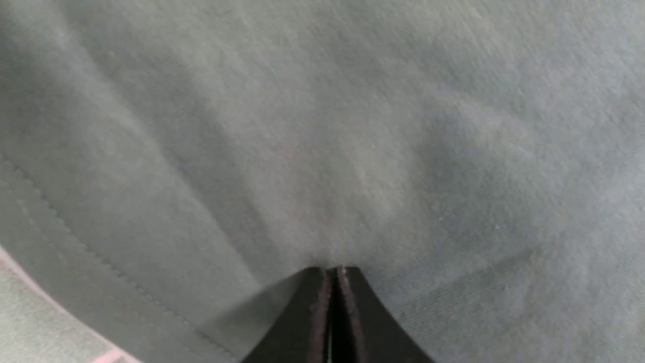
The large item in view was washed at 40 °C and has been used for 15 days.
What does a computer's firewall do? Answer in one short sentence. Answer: A firewall filters network traffic to block unwanted connections.
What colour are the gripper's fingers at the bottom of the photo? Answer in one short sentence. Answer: The gripper's fingers are black.
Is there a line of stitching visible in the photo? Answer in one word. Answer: Yes
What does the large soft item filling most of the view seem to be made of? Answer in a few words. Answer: Some kind of fabric
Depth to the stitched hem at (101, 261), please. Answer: 10.5 centimeters
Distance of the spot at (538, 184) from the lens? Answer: 10.6 centimeters
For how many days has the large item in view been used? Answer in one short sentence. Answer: It has been used for 15 days.
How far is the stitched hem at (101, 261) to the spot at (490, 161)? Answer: 9.1 centimeters
